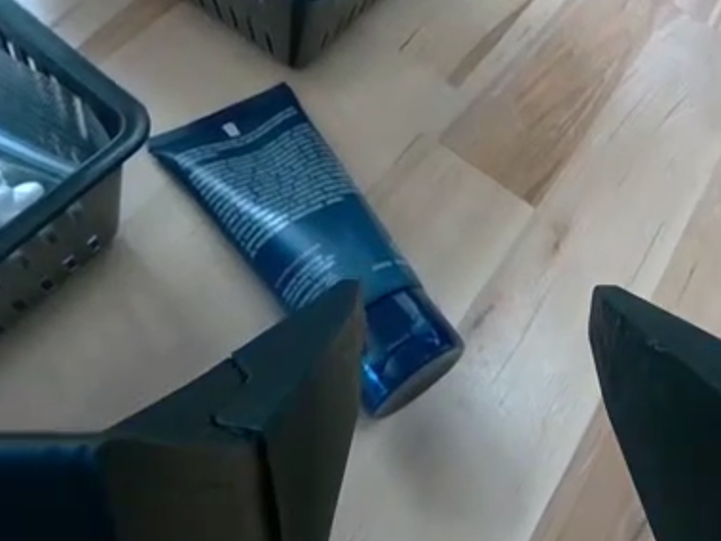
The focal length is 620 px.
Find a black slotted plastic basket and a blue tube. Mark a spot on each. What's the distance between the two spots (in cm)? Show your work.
Black slotted plastic basket: at (291, 12), depth ≈ 15.9 cm
Blue tube: at (249, 158), depth ≈ 17.5 cm
Difference across the image ≈ 4.0 cm
Depth difference = 17.5 − 15.9 = 1.6 cm
Straight-line distance = √(difference across the image² + depth difference²) = √(4.0² + 1.6²) = 4.3 cm
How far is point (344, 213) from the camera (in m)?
0.161
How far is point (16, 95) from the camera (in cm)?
13.6
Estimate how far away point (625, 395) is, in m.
0.090
